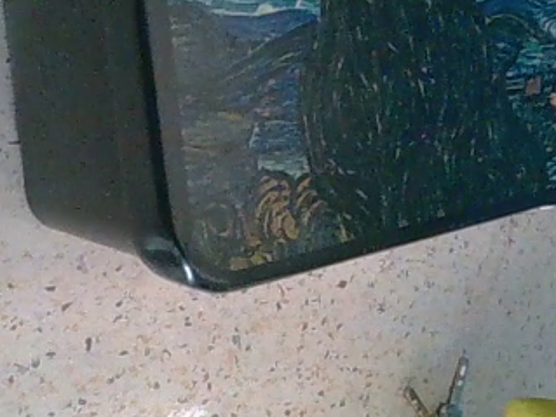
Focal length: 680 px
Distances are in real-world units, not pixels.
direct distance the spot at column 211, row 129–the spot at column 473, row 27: 7.8 cm.
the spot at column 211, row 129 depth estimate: 12.3 cm.
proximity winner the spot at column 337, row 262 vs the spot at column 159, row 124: The spot at column 159, row 124.
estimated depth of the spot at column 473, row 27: 16.7 cm.
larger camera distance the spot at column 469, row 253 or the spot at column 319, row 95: The spot at column 469, row 253.
